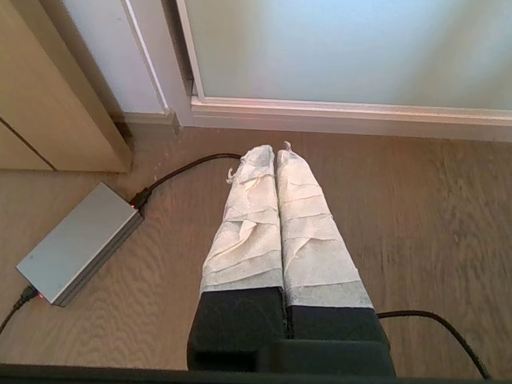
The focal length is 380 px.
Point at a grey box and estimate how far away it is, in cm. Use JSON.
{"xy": [61, 265], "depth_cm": 66.8}
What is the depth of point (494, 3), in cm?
51.9
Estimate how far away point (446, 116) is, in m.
0.74
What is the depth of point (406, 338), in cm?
64.5
